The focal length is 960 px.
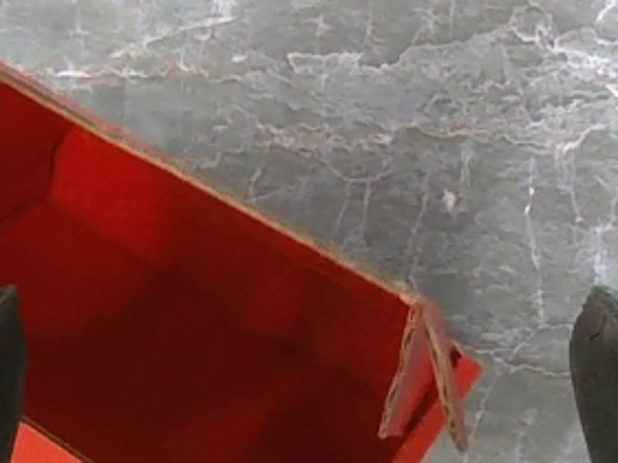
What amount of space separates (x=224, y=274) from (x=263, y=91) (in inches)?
2.09

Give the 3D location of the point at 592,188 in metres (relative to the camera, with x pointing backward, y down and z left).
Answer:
(-0.237, -0.011, -0.070)

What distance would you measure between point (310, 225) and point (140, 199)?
0.044 m

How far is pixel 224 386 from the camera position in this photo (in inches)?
8.93

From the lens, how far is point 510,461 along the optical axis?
0.743 feet

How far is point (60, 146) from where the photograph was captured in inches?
9.78

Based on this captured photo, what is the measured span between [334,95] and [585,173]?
68mm

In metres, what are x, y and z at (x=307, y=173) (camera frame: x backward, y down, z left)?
(-0.252, -0.016, 0.000)

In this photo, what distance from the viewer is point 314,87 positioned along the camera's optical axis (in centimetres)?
25.7

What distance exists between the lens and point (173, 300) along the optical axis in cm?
24.2

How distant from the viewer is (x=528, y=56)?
0.247 m

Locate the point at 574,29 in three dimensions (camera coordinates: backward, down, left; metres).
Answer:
(-0.247, -0.053, -0.069)

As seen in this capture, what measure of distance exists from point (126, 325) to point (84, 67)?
83 mm

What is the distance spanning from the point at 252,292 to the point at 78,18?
0.331 feet

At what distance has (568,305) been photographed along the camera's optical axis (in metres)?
0.232

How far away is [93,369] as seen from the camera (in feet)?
0.730

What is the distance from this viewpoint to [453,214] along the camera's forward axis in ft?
0.794

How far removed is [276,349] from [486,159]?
72 mm
